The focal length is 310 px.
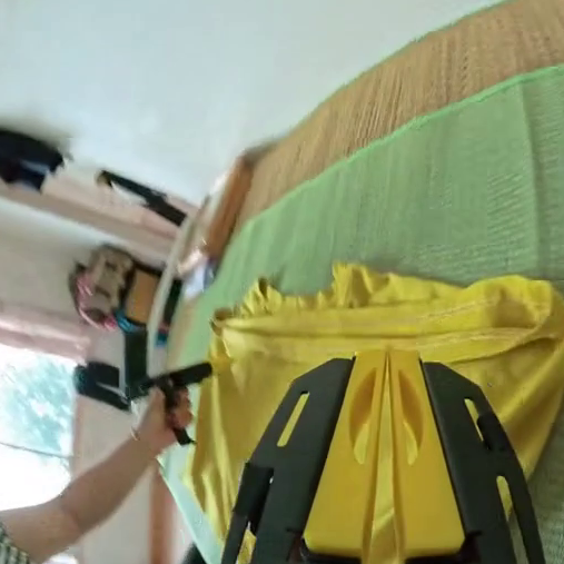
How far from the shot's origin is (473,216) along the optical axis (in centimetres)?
29.1

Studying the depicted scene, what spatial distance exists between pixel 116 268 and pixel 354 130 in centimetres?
278.3

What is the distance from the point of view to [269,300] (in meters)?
0.626

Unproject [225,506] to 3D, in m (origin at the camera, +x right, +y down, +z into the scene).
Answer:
(-0.133, 0.394, 0.487)

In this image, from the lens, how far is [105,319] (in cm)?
278.0

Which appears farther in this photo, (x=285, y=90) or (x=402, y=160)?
(x=285, y=90)

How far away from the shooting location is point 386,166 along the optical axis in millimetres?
468

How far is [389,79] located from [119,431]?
4.153m

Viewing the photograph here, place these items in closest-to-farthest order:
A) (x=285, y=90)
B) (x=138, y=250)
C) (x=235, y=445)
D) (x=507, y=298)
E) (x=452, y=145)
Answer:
(x=507, y=298), (x=452, y=145), (x=235, y=445), (x=285, y=90), (x=138, y=250)

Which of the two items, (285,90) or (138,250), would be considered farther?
(138,250)

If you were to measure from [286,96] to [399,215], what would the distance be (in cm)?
70.4

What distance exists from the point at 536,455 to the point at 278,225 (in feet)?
2.230

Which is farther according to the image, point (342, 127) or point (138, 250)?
point (138, 250)

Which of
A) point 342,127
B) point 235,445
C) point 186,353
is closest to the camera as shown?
point 235,445

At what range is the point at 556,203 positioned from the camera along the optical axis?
0.689 feet

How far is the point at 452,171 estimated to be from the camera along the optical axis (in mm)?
343

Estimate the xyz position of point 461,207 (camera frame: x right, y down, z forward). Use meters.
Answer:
(0.191, -0.093, 0.311)

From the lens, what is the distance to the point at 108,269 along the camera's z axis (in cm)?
279.4

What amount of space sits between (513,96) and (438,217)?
0.663ft

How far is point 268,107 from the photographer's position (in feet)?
3.153

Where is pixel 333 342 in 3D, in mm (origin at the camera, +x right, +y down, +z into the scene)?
(67, 79, 409)

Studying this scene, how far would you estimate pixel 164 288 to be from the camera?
1497 mm

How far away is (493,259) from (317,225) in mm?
362
